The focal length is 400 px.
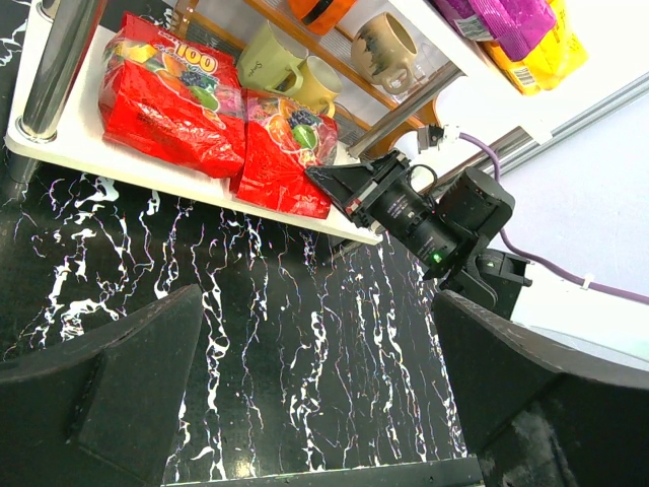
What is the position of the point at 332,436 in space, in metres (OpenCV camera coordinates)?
(0.008, 0.236, 0.490)

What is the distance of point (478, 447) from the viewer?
110 millimetres

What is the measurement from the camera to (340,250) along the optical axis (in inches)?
26.56

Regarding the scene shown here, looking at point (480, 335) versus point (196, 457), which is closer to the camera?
point (480, 335)

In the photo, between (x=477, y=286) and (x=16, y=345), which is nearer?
(x=16, y=345)

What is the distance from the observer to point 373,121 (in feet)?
2.908

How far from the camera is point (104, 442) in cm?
7.9

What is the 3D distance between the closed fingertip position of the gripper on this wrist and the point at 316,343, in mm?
410

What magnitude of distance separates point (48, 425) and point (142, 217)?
1.393 ft

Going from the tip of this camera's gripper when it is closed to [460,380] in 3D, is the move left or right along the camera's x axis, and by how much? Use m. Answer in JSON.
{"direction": "right", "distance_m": 0.044}

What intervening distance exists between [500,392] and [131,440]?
0.089 m

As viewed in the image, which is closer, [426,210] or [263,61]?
[426,210]

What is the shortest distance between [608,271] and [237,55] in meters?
0.864

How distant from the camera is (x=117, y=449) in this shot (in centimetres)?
8.4

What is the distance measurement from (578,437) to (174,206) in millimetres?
483

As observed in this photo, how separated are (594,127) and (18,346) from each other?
1.162 metres

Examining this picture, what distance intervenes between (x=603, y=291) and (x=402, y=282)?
0.388 m

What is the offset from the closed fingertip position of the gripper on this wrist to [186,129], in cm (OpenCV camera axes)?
(-13.4, -13.4, 23.2)

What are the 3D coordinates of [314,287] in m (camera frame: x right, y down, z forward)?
(-0.017, 0.060, 0.590)

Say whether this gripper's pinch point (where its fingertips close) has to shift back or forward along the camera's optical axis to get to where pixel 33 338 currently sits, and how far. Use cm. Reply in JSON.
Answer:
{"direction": "forward", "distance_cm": 17.9}

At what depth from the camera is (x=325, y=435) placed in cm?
48.3

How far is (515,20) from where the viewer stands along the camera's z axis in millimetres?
310

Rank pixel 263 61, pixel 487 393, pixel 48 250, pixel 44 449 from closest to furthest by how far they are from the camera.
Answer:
pixel 44 449, pixel 487 393, pixel 48 250, pixel 263 61

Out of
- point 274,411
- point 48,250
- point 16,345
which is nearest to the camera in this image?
point 16,345

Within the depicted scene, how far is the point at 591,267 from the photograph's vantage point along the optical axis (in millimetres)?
865

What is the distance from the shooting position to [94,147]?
372 millimetres

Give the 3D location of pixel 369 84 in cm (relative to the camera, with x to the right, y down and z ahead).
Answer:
(7.5, -27.9, 67.7)
